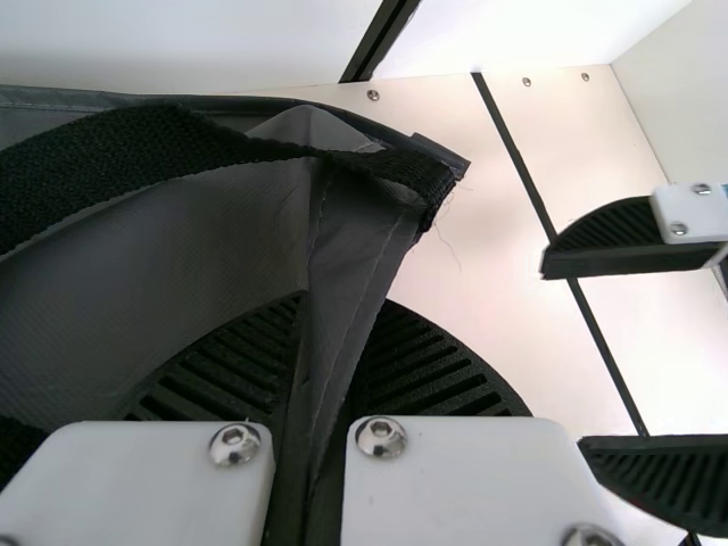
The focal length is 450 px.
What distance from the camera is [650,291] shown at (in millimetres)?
593

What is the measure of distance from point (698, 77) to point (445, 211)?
47.1 cm

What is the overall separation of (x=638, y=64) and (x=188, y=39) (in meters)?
0.684

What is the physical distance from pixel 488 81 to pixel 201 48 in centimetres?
37.5

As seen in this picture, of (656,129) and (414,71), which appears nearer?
(414,71)

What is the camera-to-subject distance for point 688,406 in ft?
1.836

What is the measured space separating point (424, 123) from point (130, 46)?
1.000ft

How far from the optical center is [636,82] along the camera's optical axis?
0.700 meters

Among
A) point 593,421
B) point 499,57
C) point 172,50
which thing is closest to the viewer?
point 172,50

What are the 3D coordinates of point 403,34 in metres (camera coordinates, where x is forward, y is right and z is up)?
(0.440, 0.039, 0.231)

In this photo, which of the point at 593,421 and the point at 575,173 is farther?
the point at 575,173

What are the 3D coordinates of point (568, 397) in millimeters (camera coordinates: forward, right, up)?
(480, 222, -143)

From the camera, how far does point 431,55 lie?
496 millimetres

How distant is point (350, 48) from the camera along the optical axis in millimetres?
430

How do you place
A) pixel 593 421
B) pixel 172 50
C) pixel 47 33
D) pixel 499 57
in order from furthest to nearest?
pixel 499 57, pixel 593 421, pixel 172 50, pixel 47 33

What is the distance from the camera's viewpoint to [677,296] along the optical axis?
2.024 feet

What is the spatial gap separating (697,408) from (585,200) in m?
0.304

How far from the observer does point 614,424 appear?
0.496 meters

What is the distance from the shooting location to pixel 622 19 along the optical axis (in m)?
0.599

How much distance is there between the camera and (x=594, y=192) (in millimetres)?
604

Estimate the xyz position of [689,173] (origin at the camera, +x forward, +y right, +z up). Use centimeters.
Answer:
(66.6, 49.4, 14.1)

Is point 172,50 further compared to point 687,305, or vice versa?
point 687,305

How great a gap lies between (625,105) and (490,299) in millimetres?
469
